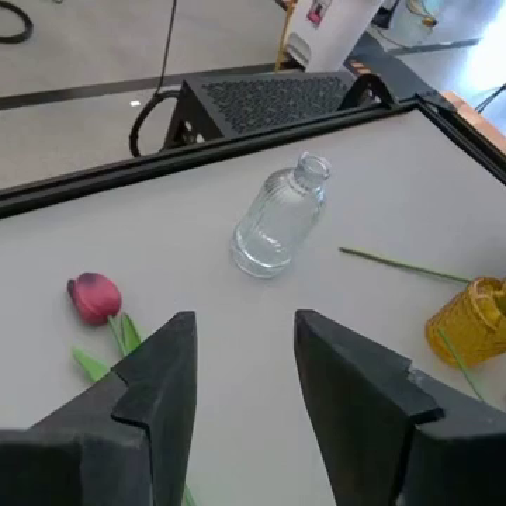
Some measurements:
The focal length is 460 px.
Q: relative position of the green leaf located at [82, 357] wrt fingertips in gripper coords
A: In the tool frame, the green leaf located at [82, 357] is offset from the fingertips by 0.100 m to the left, 0.134 m down and 0.202 m forward.
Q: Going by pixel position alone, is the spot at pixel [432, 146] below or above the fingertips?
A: The spot at pixel [432, 146] appears above the fingertips in the camera image.
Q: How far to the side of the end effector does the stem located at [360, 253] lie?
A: Lining my fingers up with the stem located at [360, 253] takes a sideways move of 0.170 m to the right.
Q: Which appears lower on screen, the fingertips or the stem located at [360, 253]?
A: The fingertips are lower in the picture.
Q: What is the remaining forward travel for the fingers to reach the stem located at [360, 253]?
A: The approach-axis offset between the TCP and the stem located at [360, 253] is 0.391 m.
